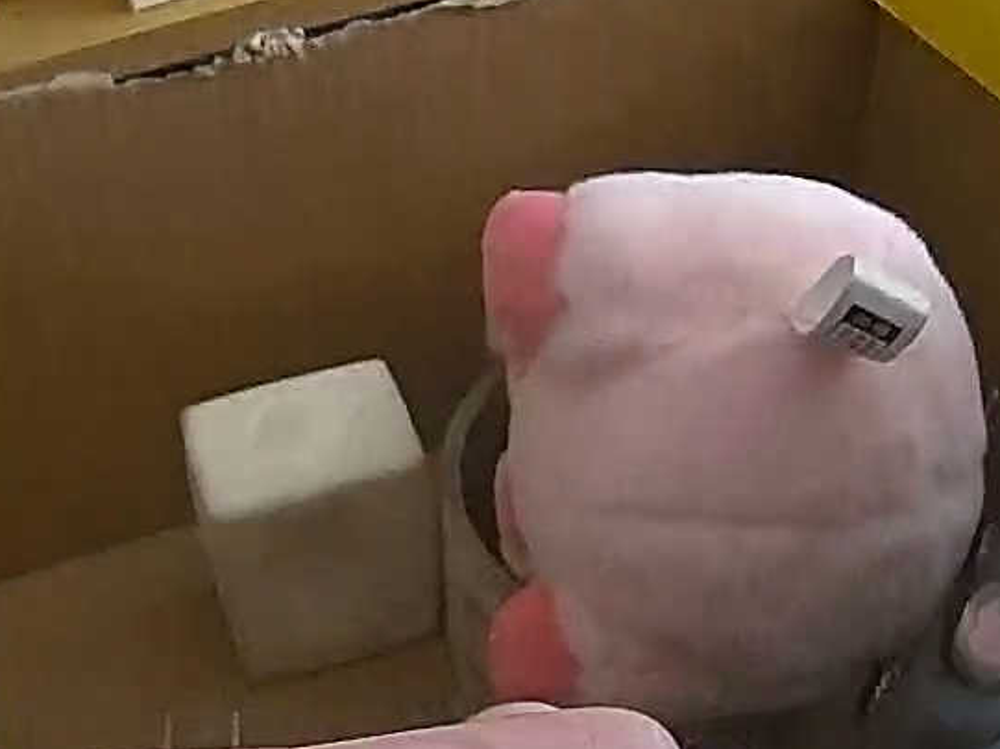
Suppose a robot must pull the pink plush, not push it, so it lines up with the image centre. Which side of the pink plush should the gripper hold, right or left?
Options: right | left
left
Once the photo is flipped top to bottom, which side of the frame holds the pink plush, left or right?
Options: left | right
right
